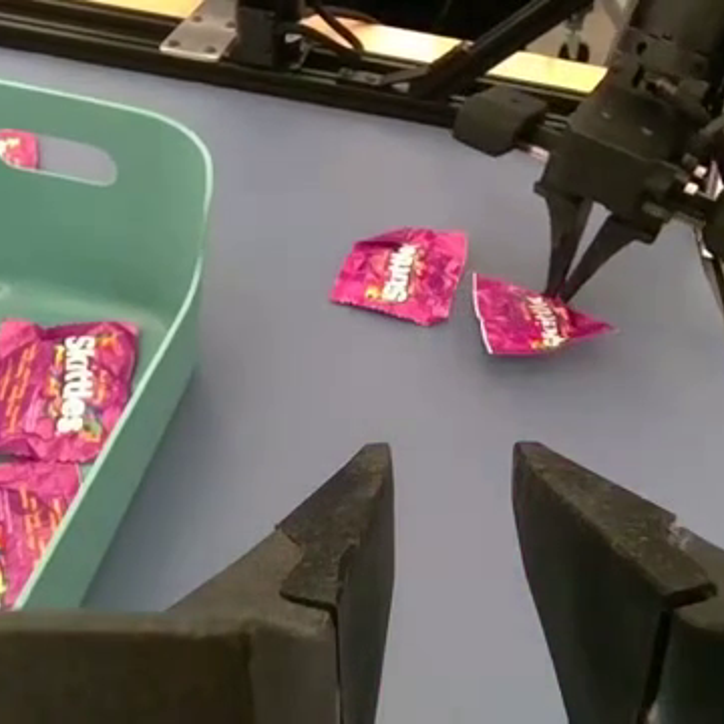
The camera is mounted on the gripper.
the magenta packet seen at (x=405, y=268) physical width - 2.9 in.
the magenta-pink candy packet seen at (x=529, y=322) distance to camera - 15.2 in.
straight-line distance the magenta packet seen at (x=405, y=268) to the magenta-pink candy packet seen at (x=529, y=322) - 3.4 in.
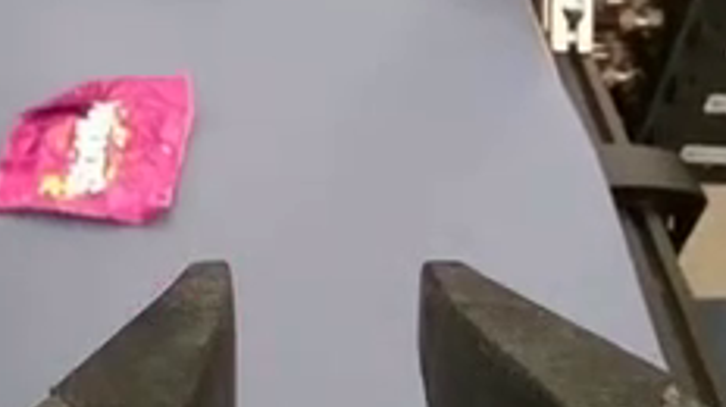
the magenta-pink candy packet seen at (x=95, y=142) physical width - 3.0 in.
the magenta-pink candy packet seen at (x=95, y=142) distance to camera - 16.6 in.
